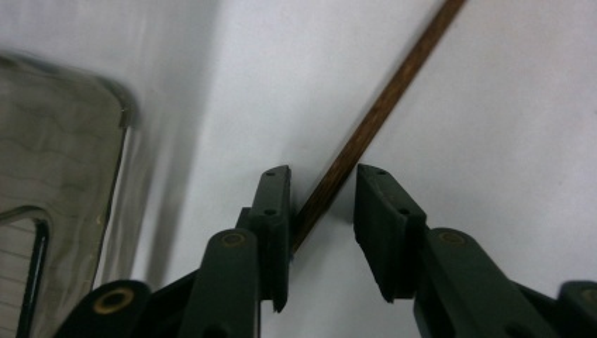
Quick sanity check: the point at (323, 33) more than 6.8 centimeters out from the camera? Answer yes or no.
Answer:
yes
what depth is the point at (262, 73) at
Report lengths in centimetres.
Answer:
about 10 centimeters
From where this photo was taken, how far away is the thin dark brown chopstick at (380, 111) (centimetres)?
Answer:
about 10 centimeters
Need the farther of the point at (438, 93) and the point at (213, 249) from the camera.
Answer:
the point at (438, 93)
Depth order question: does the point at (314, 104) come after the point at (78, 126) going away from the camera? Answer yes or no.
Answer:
yes
